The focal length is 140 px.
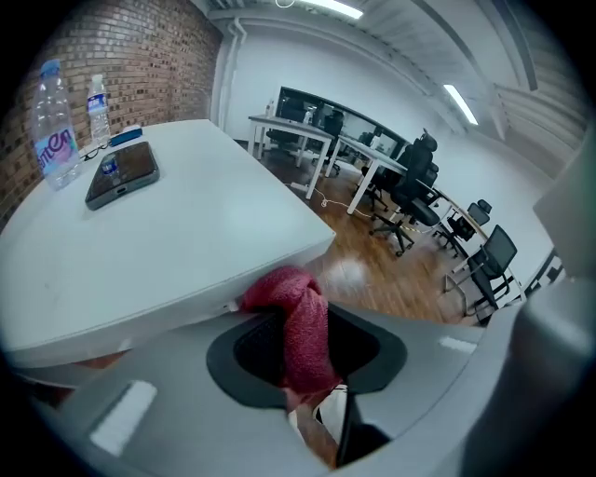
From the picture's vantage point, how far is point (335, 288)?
932 mm

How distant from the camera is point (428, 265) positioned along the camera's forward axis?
4.752ft

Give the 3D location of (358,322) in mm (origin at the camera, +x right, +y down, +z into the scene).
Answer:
(30, 47, 63)

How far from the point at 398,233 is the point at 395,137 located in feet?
10.41

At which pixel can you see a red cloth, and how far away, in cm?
(302, 328), 7.6 cm

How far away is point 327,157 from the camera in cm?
286.8

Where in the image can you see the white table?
(185, 232)

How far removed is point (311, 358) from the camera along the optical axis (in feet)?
0.23

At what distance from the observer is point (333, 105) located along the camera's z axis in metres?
2.42

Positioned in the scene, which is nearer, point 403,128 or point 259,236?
point 259,236

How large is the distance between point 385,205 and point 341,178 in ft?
3.31

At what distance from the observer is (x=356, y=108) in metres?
2.39

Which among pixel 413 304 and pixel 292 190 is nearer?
pixel 413 304

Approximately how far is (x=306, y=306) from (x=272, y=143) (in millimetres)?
3569

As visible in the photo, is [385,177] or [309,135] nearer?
[309,135]

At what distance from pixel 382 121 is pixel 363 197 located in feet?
7.27

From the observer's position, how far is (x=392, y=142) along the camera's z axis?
298.9 cm

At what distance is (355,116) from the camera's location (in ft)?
8.59

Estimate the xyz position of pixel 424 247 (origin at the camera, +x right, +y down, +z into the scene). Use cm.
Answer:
(188.4, 21.1, 172.9)
